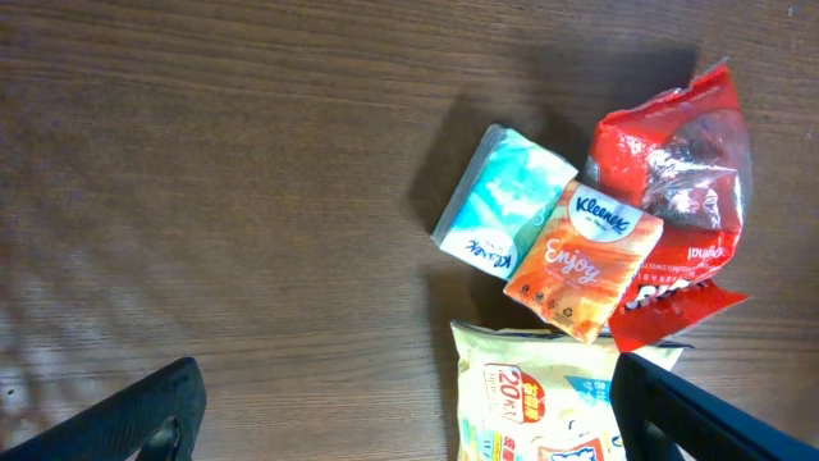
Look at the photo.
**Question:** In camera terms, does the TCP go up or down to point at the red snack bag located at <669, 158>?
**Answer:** Up

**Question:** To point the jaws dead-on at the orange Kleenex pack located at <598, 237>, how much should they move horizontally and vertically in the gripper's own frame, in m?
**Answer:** Right 0.099 meters, down 0.026 meters

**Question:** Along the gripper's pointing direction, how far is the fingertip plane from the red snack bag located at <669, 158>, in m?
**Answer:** 0.140 meters

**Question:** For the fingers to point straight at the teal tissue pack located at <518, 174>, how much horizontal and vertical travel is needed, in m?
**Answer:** Right 0.059 meters, up 0.001 meters

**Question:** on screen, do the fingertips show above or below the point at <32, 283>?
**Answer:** Below

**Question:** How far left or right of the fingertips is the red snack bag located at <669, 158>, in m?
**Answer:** Right 0.136 meters

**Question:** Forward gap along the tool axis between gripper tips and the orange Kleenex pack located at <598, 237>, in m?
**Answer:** 0.124 meters

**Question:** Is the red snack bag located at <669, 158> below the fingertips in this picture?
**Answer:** No

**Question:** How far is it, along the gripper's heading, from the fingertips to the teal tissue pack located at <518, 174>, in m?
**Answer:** 0.144 meters

